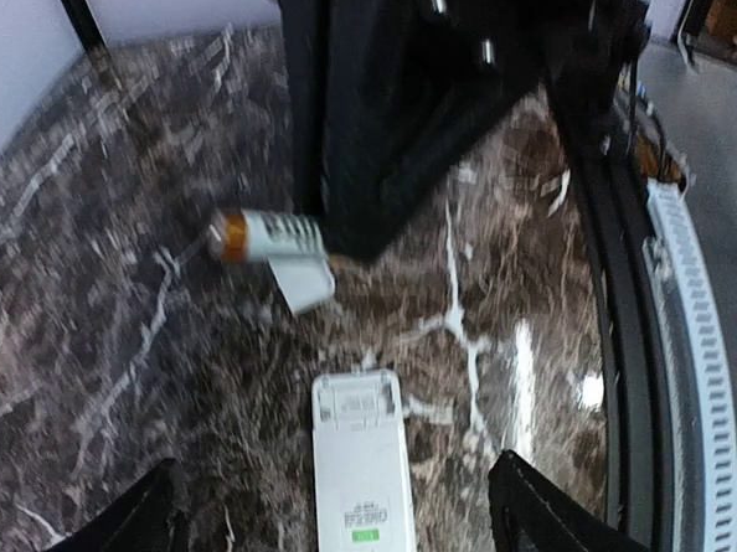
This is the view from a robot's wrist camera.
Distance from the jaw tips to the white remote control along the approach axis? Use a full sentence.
Measured along the approach axis, the fingertips are short of the white remote control by 8.4 cm.
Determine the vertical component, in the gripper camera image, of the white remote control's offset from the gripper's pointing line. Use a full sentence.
The vertical component of the white remote control's offset from the gripper axis, in the wrist image, is 12.0 cm down.
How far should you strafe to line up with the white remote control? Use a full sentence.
With respect to the gripper tips, the lateral displacement of the white remote control is 1.6 cm to the right.
